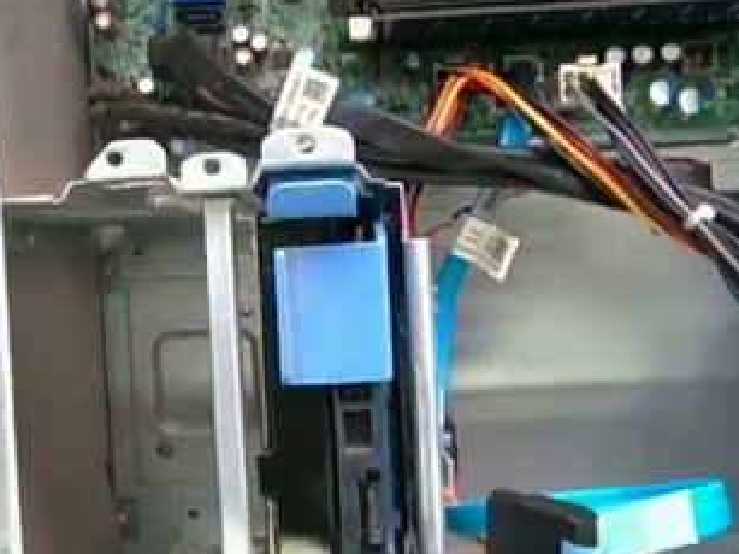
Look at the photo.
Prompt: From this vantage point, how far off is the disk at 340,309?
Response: The depth is 17.8 centimetres.

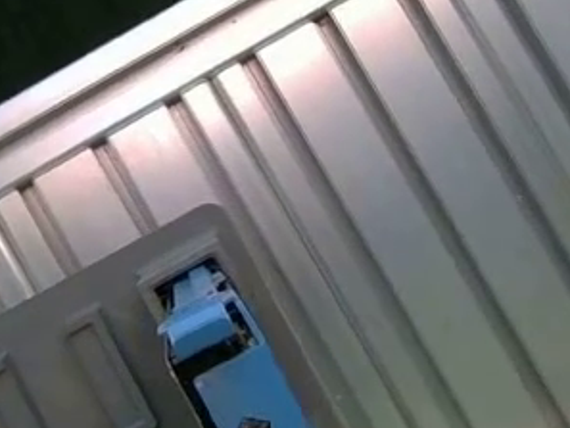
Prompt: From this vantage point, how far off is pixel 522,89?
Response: The depth is 36.9 centimetres.

